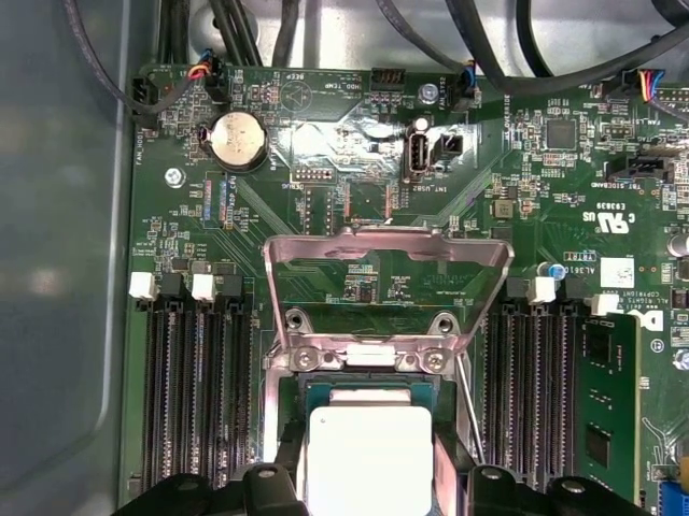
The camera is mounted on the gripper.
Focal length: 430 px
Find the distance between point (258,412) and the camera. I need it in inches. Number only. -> 6.1
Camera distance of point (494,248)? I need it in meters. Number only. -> 0.161
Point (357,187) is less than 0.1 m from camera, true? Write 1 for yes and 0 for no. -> 0
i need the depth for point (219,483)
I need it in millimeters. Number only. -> 154
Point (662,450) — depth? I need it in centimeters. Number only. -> 16.1
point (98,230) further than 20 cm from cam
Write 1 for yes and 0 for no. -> 0
